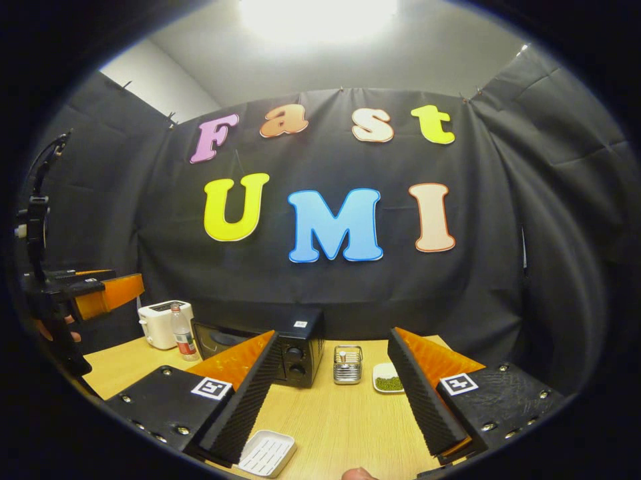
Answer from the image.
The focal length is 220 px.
1. Given the spot at column 234, row 145 and the spot at column 380, row 403, return the one closer to the camera.
the spot at column 380, row 403
2. What depth does the camera see the spot at column 270, row 245 at?
78.6 centimeters
3. If I'm looking through this camera, how far away is the spot at column 455, row 331?
63.2 centimeters
4. Can you tell how far the spot at column 264, row 148 is from the camera?
85.5 centimeters
5. Estimate the distance between the camera and the spot at column 188, row 179.
89.5 centimeters
6. Tell me how far into the scene the spot at column 386, row 251 sits, measured from the camera.
71.9 centimeters
7. Quick check: how far is the spot at column 380, row 403 from the spot at column 264, row 148?
109.4 centimeters
